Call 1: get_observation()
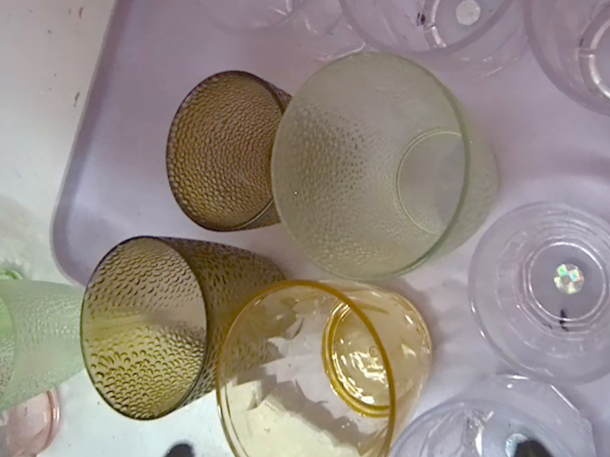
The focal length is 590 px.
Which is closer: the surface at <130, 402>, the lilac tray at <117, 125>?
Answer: the surface at <130, 402>
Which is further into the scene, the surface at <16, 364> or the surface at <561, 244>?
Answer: the surface at <16, 364>
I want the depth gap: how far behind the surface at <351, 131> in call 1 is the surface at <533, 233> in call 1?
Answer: 0.071 metres
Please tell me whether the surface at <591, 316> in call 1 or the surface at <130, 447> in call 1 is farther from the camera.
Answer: the surface at <130, 447> in call 1
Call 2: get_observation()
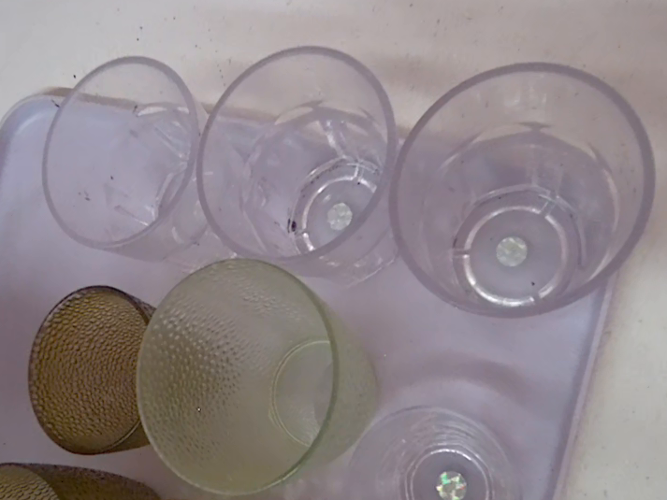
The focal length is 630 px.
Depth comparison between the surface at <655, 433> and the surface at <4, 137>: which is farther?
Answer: the surface at <4, 137>
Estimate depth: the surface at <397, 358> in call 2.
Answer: 0.312 metres
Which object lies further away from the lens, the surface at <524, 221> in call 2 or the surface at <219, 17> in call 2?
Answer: the surface at <219, 17> in call 2
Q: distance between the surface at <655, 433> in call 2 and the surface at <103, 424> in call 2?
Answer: 0.240 metres
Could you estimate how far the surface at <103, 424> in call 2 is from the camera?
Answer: 0.263 metres
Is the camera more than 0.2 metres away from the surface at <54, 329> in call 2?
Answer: yes
